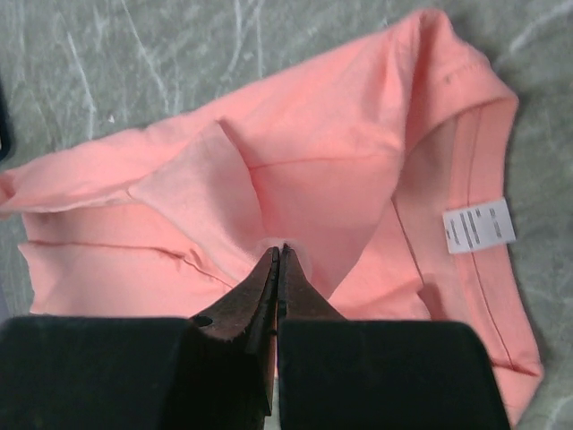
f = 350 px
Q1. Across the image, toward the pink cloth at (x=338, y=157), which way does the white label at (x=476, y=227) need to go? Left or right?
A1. Left

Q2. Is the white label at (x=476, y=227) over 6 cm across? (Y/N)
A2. N

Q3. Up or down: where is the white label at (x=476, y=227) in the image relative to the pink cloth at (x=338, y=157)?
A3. Down

